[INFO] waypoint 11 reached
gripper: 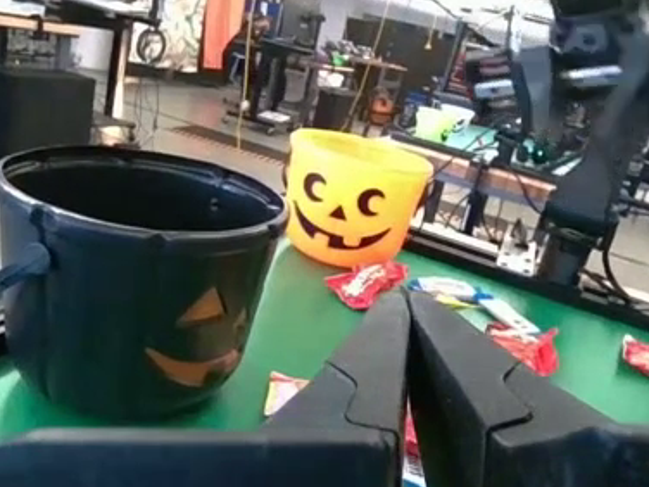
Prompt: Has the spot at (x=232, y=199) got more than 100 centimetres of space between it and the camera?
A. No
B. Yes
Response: A. No

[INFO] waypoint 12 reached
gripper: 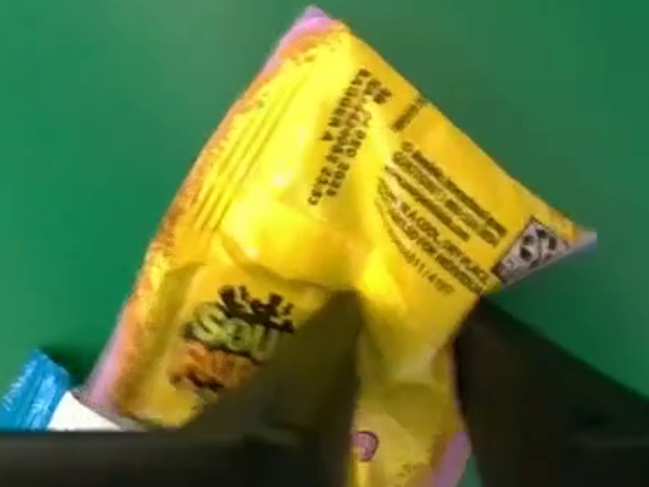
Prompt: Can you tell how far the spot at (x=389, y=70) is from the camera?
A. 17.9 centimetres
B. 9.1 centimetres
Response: B. 9.1 centimetres

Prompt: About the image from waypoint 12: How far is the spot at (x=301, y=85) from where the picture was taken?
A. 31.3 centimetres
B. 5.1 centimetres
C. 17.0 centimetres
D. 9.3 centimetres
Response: D. 9.3 centimetres

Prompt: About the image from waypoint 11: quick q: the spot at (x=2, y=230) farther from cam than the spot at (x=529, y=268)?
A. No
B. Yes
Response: A. No

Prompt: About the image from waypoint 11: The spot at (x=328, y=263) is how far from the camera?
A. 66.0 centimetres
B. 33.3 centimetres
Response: A. 66.0 centimetres

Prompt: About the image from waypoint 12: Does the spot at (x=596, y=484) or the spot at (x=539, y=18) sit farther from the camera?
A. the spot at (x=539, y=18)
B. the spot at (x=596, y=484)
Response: A. the spot at (x=539, y=18)

